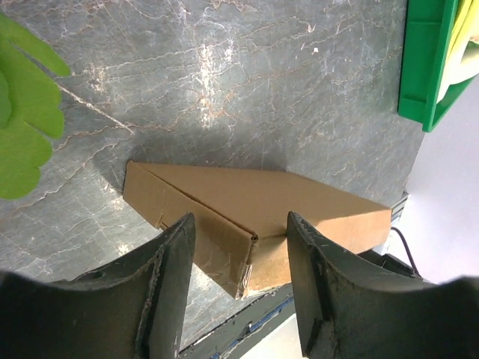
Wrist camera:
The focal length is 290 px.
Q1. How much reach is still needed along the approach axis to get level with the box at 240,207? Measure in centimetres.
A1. Approx. 1.5 centimetres

